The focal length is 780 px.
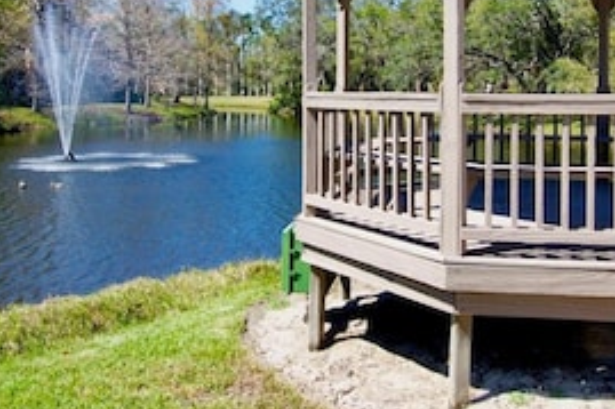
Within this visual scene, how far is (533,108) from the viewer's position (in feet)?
15.1

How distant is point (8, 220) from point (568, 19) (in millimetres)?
19542

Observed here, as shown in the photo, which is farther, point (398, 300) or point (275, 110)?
point (275, 110)

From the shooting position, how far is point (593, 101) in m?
4.48

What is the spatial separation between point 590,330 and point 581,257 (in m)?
1.28

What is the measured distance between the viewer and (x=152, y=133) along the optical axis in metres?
37.9

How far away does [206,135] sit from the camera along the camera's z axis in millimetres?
36604

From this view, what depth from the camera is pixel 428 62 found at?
33672 mm

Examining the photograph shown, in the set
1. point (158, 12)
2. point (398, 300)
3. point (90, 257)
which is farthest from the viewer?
point (158, 12)

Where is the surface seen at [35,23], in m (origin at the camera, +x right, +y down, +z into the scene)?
(-13.81, -9.26, 39.63)

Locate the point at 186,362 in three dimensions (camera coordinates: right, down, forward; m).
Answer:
(-0.90, 1.15, 6.11)

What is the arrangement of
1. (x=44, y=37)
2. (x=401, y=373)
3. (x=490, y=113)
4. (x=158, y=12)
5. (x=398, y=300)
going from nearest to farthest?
(x=490, y=113)
(x=401, y=373)
(x=398, y=300)
(x=44, y=37)
(x=158, y=12)

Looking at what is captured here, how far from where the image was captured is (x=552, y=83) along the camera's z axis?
24.3 meters

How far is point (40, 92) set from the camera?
139 feet

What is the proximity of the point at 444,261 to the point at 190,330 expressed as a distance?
3.09m

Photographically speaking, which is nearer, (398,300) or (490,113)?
(490,113)

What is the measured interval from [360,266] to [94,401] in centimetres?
198

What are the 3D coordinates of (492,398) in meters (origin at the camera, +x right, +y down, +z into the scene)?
(1.19, 1.22, 5.12)

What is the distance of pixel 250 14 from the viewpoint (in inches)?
2634

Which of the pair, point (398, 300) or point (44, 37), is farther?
point (44, 37)

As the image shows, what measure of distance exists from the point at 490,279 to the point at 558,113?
108 centimetres

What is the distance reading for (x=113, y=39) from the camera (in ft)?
156

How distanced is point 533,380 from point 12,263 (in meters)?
10.3
